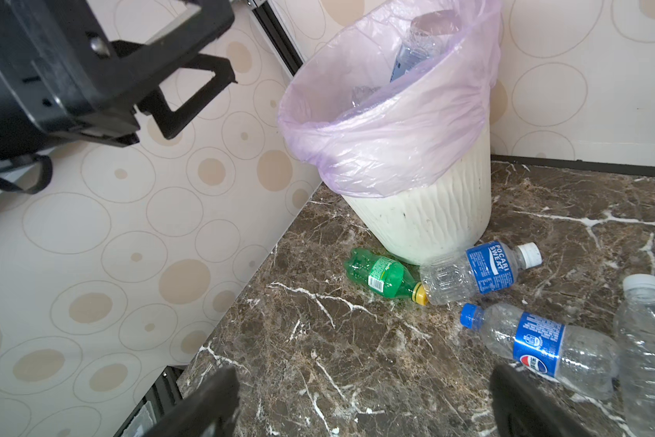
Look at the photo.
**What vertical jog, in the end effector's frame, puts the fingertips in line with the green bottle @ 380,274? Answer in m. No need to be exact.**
0.16 m down

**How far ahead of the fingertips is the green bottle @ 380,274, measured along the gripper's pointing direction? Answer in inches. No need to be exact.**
11 in

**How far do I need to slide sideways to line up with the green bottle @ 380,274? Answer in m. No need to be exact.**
0.03 m right

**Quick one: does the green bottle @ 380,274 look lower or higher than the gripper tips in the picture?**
higher

